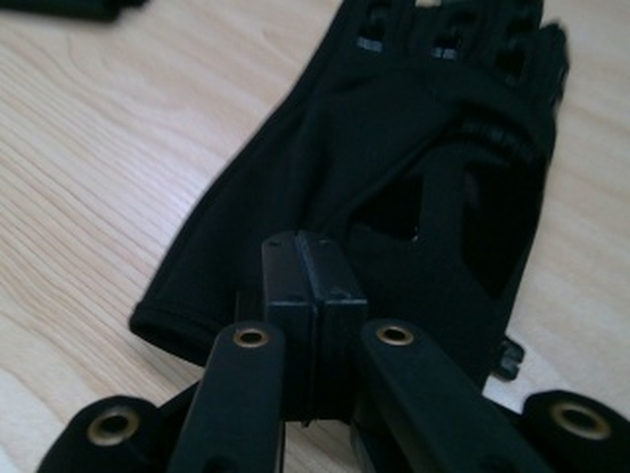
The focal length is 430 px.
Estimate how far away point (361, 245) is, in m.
0.11
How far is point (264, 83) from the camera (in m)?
0.18
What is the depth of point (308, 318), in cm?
7.5
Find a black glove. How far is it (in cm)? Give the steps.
Position in the image: (394, 162)
Endpoints: (238, 155), (537, 217)
Size in the image = sqrt((537 - 238)^2 + (217 - 155)^2) = 305 px
Real size ≈ 9.7 cm
Distance from the camera = focal length * real size / size in the image = 430 * 9.7 / 305 = 13.7 cm
